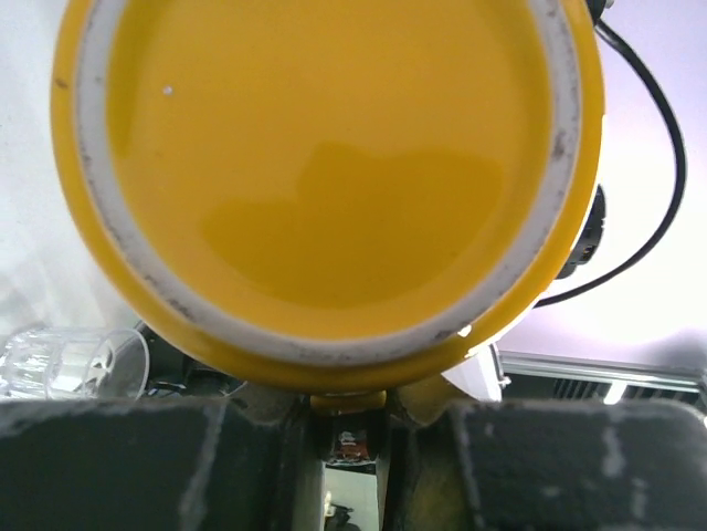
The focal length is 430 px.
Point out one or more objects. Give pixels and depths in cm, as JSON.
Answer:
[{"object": "yellow mug", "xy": [330, 166], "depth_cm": 7.9}]

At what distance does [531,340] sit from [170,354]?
25.31 inches

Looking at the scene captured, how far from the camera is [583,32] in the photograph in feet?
0.237

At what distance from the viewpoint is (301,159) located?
7.9 cm

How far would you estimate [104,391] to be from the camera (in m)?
0.449

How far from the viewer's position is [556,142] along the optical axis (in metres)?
0.074

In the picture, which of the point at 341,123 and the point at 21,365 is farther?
the point at 21,365

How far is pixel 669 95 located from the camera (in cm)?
54.8

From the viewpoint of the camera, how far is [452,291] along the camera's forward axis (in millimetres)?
74

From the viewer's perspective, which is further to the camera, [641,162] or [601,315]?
[601,315]

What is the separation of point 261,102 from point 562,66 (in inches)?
2.12

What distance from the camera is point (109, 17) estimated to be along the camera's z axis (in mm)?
77

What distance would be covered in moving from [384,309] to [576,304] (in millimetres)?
789

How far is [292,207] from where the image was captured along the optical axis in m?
0.079

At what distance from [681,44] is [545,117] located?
0.620 metres

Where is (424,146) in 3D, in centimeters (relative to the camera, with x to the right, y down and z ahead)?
(1.2, -2.2, 7.8)

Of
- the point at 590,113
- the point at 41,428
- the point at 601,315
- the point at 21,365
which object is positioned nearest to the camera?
the point at 41,428

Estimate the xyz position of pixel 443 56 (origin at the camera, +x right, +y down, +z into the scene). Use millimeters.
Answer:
(16, -38, 79)
